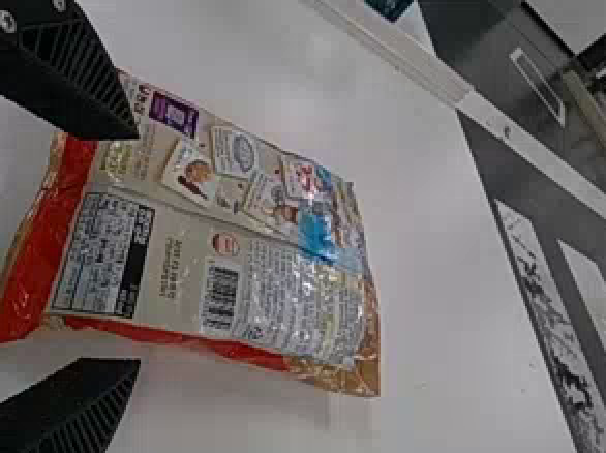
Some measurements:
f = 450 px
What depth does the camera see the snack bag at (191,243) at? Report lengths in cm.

23.5

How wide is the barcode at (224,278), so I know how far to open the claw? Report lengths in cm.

1.7

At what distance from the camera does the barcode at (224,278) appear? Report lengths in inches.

9.2

